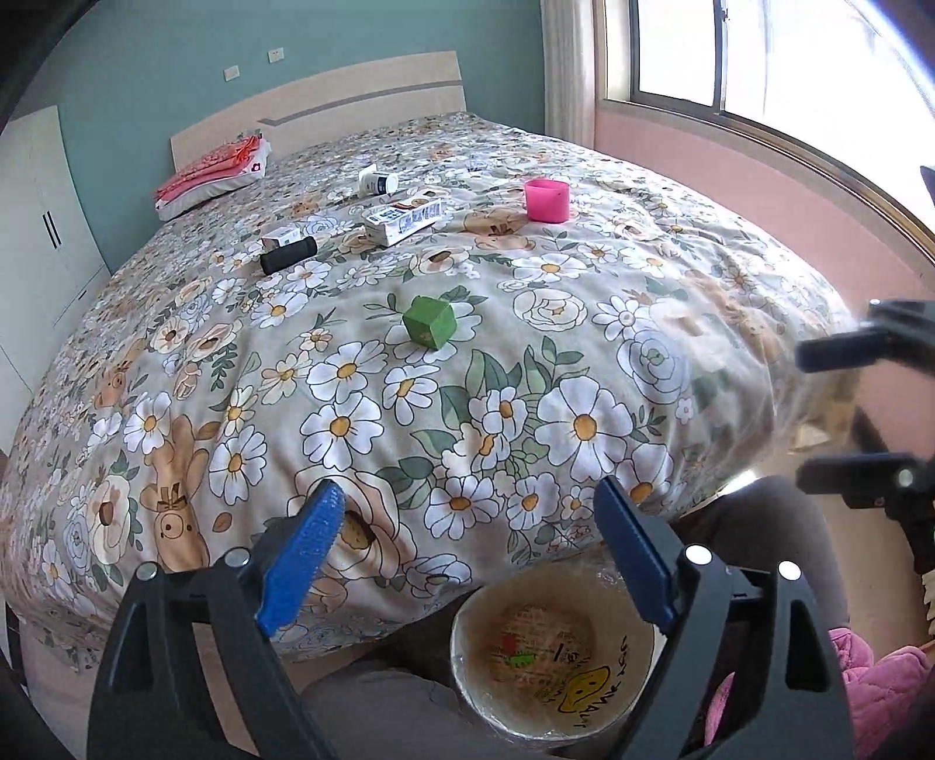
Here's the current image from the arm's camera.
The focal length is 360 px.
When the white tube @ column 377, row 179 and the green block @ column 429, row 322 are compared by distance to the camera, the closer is the green block.
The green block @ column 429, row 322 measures 4.3 cm across.
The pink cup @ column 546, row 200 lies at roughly 44.2 cm from the camera.
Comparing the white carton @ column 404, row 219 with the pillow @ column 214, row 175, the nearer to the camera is the white carton.
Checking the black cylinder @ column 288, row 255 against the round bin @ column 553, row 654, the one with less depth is the black cylinder.
